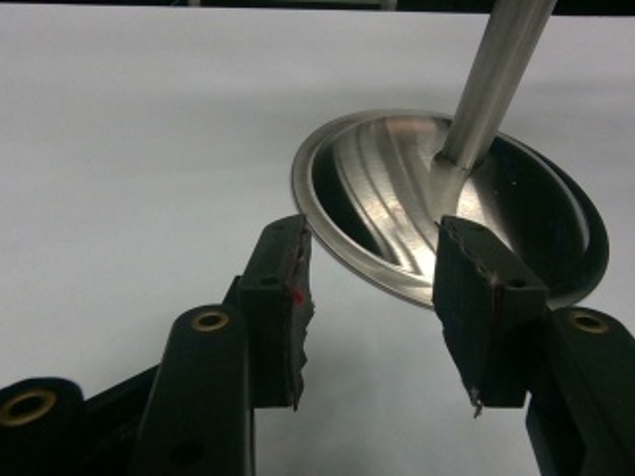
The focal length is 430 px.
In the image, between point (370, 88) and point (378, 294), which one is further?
point (370, 88)

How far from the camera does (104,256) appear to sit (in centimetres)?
15.4

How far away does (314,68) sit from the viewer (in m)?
0.286

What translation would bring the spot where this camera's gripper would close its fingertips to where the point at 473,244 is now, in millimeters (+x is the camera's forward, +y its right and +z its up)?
(-26, 17, 1)

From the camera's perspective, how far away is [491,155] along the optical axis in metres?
0.220

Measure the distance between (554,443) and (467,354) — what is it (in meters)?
0.023

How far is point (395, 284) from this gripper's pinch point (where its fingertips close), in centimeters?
5.0

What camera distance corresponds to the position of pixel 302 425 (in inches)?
4.68

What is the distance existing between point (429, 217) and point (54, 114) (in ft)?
0.612

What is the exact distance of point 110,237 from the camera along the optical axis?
16.1 cm

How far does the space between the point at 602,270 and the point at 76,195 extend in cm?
21.6

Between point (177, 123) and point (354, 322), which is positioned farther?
point (177, 123)

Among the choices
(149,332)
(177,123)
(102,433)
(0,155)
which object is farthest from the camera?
(177,123)

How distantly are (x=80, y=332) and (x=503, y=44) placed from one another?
17.1cm

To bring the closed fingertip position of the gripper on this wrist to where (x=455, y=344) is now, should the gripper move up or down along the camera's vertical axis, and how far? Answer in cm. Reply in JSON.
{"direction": "down", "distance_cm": 2.0}

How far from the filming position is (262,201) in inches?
7.27

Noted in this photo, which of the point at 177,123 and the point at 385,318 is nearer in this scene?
the point at 385,318

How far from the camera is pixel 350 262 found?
0.528 ft

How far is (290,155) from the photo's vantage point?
211mm

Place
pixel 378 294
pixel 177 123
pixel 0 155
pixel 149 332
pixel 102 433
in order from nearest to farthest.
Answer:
pixel 102 433
pixel 149 332
pixel 378 294
pixel 0 155
pixel 177 123

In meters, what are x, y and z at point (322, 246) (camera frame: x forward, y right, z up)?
(0.169, 0.002, -0.004)

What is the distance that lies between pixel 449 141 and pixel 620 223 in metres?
0.097

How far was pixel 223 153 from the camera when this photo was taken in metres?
0.206

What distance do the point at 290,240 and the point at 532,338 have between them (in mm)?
48

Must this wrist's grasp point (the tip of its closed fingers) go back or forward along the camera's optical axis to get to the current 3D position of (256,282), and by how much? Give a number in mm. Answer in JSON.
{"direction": "back", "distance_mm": 35}

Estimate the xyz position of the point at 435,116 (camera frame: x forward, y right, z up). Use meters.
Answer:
(0.247, 0.068, 0.071)

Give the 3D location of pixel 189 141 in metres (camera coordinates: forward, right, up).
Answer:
(0.210, -0.061, 0.046)
